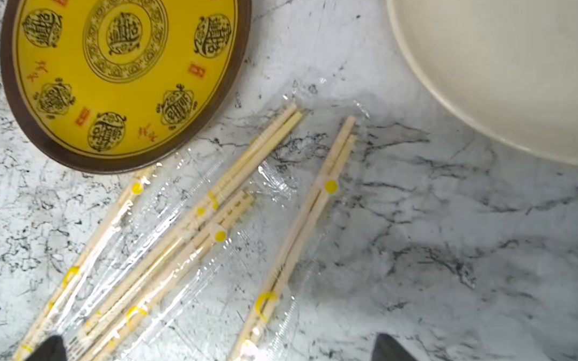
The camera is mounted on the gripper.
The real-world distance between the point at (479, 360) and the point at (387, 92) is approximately 11.4 cm.
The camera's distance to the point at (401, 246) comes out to 17.8 cm.
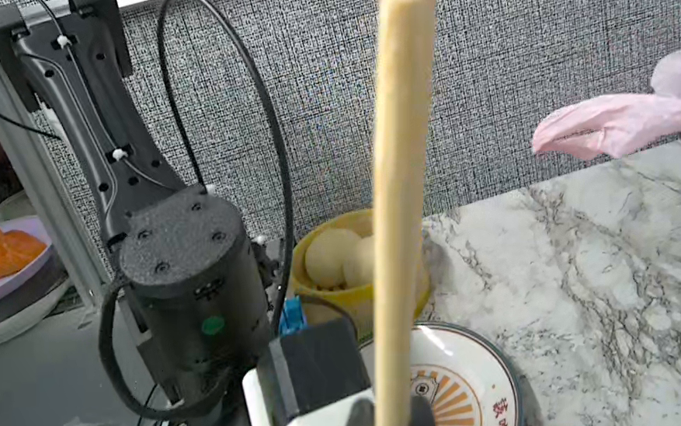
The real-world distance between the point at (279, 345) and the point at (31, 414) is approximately 61.2 cm.
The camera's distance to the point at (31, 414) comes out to 67.5 cm.
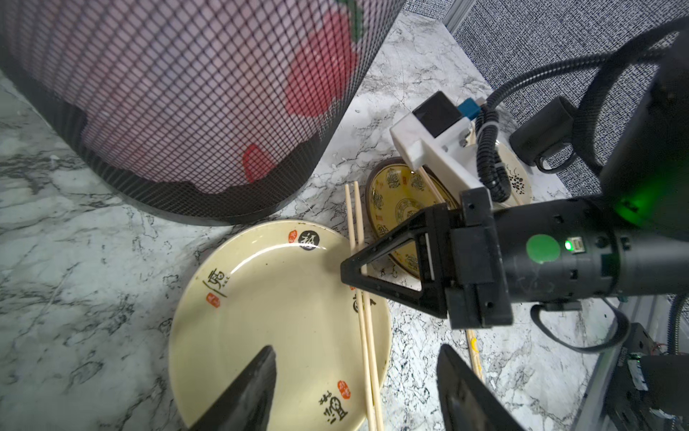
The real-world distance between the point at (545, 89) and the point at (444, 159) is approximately 61.9 cm.
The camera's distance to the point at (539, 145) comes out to 44.5 cm.
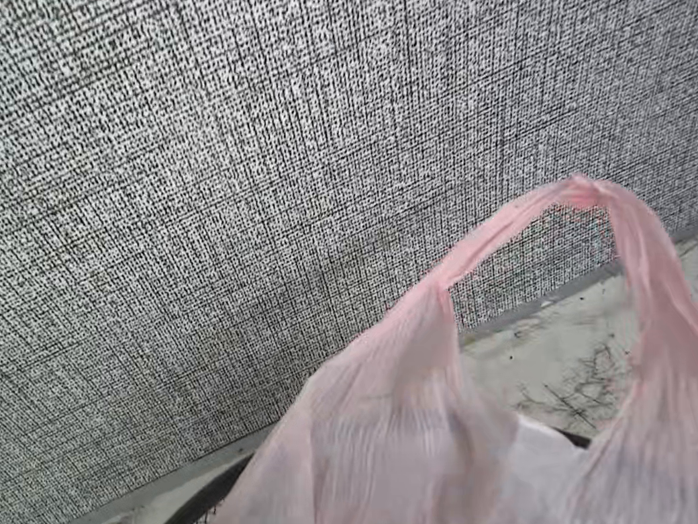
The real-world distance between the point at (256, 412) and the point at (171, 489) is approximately 11.7 cm.
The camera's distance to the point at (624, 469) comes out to 12.5 cm.
